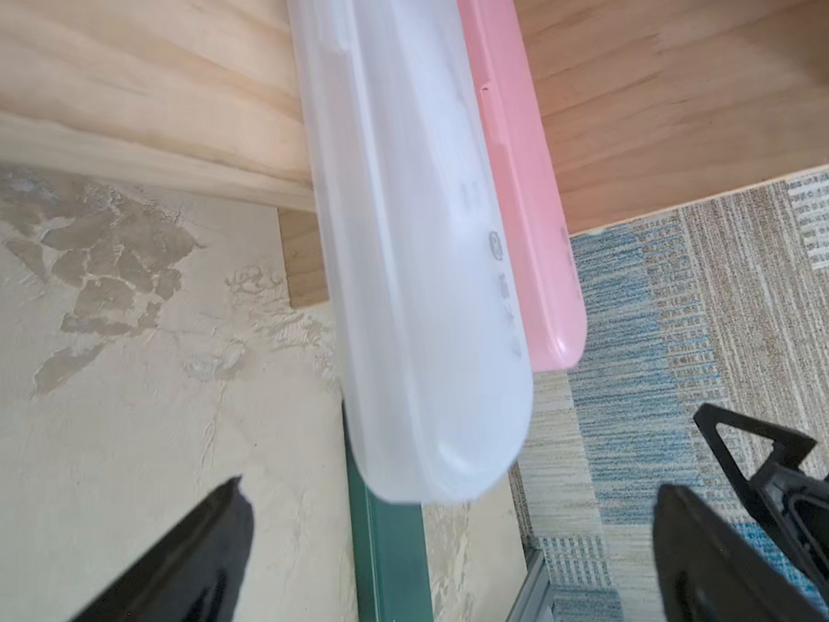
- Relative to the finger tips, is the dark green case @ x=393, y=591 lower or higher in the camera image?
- Lower
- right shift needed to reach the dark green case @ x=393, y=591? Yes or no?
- No
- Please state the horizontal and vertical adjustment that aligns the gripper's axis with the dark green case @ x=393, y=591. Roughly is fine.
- 0.05 metres left, 0.31 metres down
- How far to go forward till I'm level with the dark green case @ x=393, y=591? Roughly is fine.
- 0.15 metres
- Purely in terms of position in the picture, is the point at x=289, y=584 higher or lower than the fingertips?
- Lower
